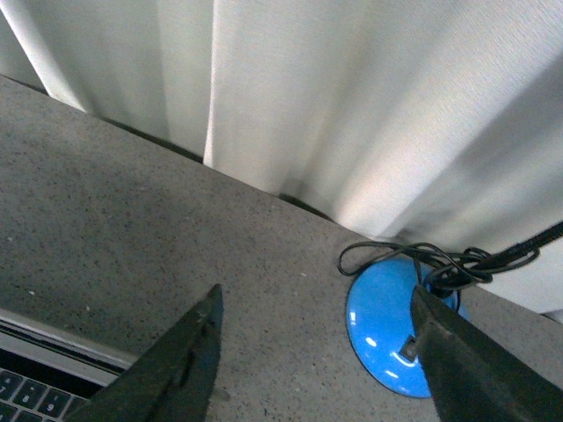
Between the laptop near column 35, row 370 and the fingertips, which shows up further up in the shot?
the fingertips

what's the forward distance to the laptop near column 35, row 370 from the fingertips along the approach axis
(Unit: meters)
0.094

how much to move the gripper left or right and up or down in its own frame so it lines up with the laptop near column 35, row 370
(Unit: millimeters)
left by 197 / down by 166

